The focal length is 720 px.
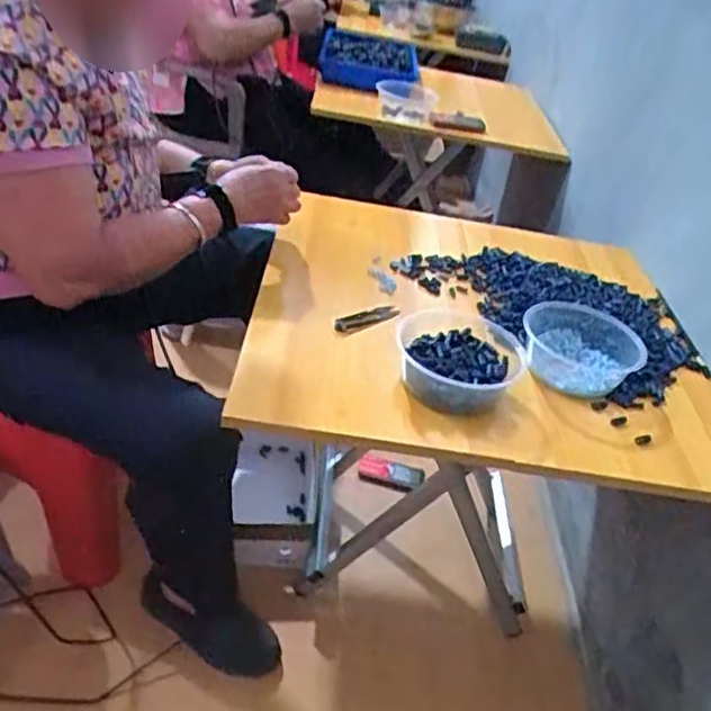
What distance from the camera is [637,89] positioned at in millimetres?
1524

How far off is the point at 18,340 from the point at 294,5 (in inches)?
49.46

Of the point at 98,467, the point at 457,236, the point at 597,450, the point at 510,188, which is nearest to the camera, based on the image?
the point at 597,450

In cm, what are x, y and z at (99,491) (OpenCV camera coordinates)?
(-37.1, 19.6, 104.1)

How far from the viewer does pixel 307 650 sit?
43.11 inches

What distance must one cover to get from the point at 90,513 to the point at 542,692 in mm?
745

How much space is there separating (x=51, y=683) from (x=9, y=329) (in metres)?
0.483

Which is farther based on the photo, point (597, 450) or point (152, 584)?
point (152, 584)

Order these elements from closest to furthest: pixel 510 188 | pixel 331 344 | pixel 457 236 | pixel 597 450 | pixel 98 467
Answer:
pixel 597 450 < pixel 331 344 < pixel 98 467 < pixel 457 236 < pixel 510 188

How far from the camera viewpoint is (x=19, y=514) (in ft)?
3.509

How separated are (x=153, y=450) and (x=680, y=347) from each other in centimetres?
73.3

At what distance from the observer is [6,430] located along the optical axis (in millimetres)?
1013

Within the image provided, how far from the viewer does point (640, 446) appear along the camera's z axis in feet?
2.570

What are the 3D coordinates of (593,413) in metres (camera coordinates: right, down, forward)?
(0.276, 0.067, 0.833)

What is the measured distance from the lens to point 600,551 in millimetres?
1207

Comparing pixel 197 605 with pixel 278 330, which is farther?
pixel 197 605

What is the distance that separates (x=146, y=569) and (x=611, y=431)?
2.273 ft

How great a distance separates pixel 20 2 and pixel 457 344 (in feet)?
2.067

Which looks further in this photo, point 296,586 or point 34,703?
point 296,586

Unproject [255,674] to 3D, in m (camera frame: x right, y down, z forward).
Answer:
(-0.143, 0.459, 1.035)

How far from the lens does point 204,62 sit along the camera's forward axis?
1.791 m

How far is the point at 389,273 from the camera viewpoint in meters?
1.055

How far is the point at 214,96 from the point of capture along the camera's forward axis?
1.900 m
